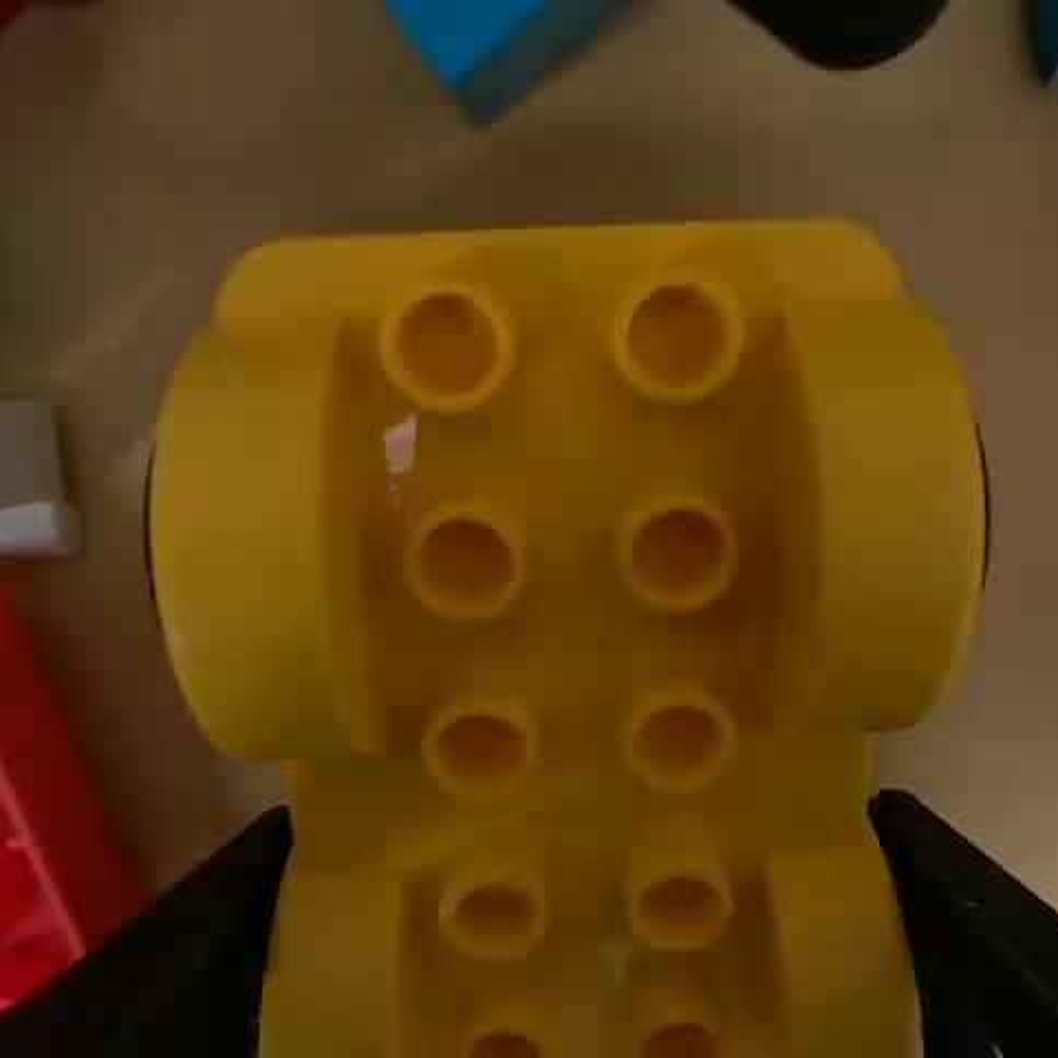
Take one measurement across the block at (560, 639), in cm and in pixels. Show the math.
Actual size ≈ 5.3 cm
Endpoints: (166, 639), (964, 639)
Size in the image = 964 − 166 = 798 px
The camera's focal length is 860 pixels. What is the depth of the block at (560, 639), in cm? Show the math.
Distance from the camera = focal length × actual size / size in the image = 860 × 5.3 / 798 = 5.7 cm
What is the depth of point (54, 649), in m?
0.093
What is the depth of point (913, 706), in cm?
6.0
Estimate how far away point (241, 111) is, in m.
0.077
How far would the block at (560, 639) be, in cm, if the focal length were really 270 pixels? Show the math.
Distance from the camera = focal length × actual size / size in the image = 270 × 5.3 / 798 = 1.8 cm
